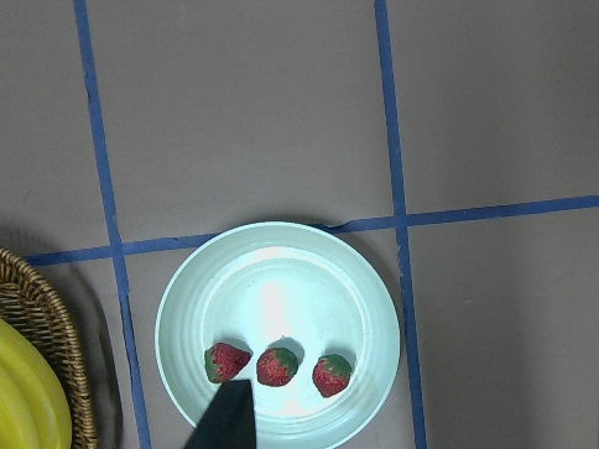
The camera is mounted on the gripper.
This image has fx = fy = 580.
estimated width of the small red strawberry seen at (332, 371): 3.1 cm.
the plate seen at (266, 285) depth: 47.9 cm.
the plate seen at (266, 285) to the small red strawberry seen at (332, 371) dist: 9.0 cm.
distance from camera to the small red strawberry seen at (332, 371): 46.2 cm.
